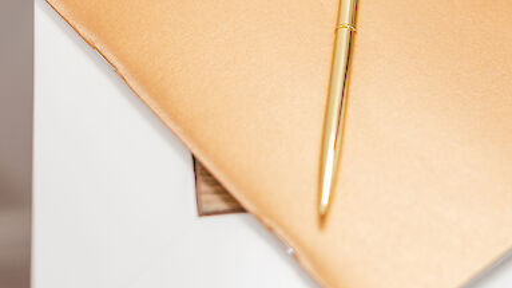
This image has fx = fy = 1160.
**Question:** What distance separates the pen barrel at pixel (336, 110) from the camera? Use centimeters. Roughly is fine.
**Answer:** 40 cm

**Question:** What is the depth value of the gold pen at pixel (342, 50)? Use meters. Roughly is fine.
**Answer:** 0.42 m

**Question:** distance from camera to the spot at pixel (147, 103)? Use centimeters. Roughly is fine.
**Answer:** 41 cm

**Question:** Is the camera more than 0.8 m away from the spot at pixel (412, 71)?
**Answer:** no

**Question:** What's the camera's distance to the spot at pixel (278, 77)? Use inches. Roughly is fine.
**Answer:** 16 in

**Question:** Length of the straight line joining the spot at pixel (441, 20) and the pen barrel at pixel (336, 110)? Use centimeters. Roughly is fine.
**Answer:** 6 cm

